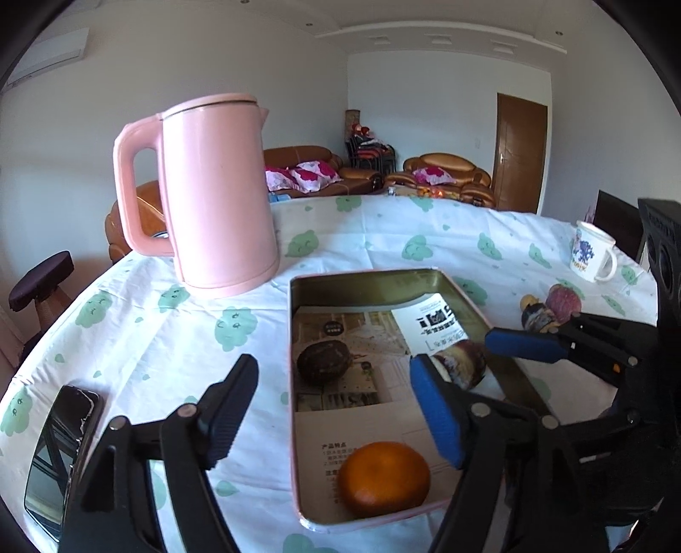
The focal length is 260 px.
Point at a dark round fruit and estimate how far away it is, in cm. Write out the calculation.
Pixel: (324, 362)
Opposite edges: (299, 376), (348, 348)
Size in the image = √((348 − 299)² + (376 − 348)²) = 56 px
True size ≈ 4.0 cm
Distance = focal length × true size / size in the image = 260 × 4.0 / 56 = 18.6 cm
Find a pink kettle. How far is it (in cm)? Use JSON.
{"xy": [217, 196], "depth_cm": 24.0}
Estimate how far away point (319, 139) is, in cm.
348.6
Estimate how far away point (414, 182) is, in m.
3.079
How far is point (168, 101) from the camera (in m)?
1.514
